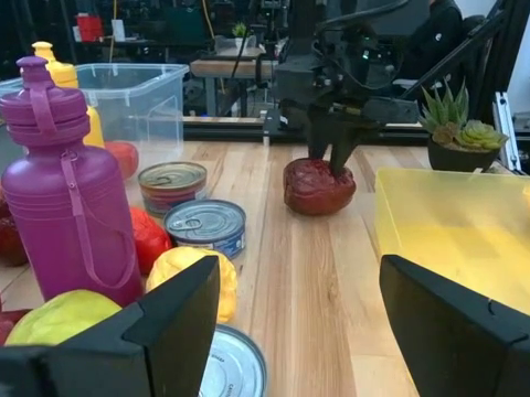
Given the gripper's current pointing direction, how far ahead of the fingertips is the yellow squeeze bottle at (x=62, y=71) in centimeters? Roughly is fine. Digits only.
26

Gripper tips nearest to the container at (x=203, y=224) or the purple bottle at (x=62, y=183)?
purple bottle

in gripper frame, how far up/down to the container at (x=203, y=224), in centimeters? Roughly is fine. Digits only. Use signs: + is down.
9

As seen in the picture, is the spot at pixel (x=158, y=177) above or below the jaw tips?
above

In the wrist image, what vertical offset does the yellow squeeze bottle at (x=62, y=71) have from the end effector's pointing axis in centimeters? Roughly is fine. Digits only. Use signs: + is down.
-6

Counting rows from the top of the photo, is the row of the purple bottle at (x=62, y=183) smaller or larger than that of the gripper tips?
smaller

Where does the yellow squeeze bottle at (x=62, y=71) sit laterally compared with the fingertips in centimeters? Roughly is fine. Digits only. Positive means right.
-21

